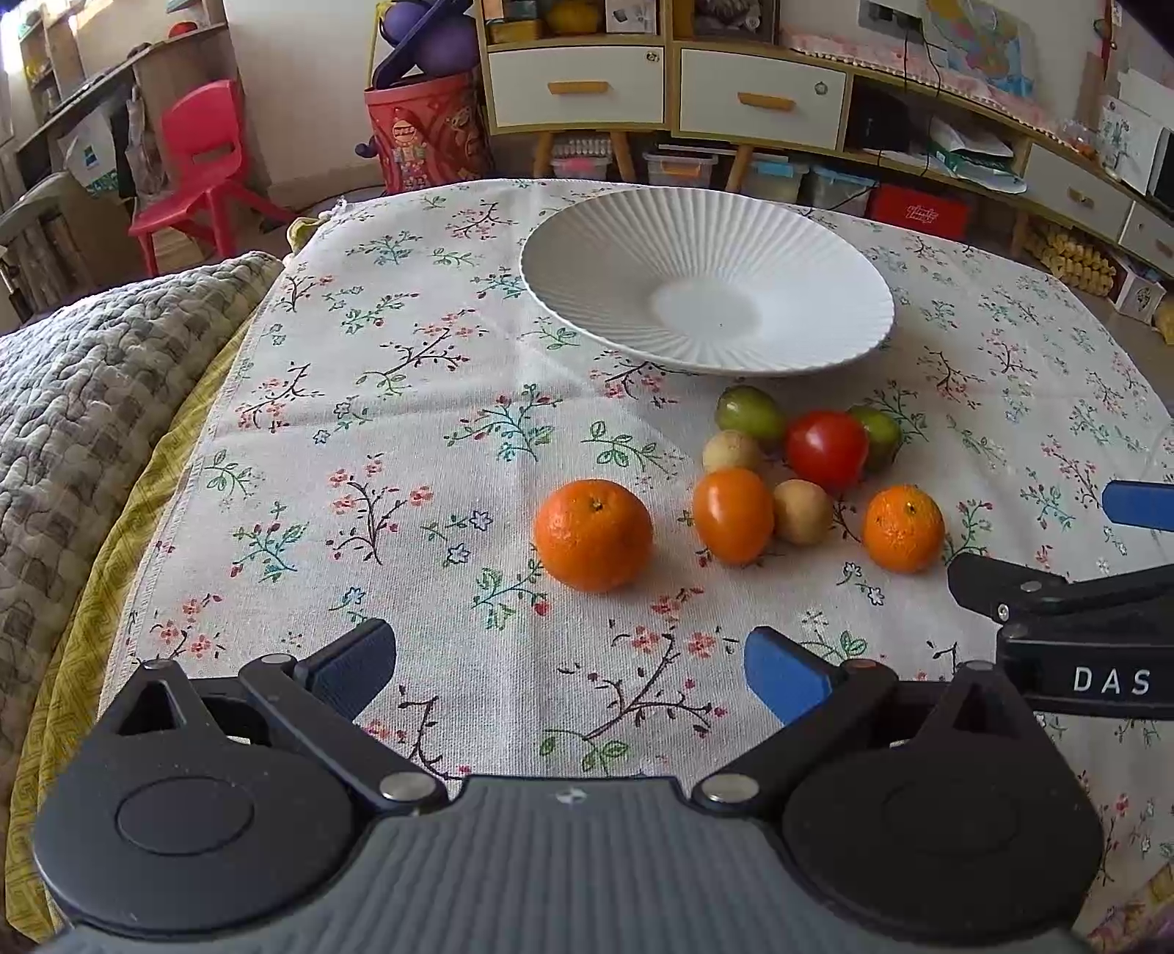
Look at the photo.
true width of the small orange @ (593, 528) (m):
0.042
farther from lens, the white plate or the orange tomato @ (731, 501):
white plate
front-most of the small orange @ (593, 528), the cloth @ (401, 409):
small orange
the orange tomato @ (731, 501) grip opening (m):
0.031
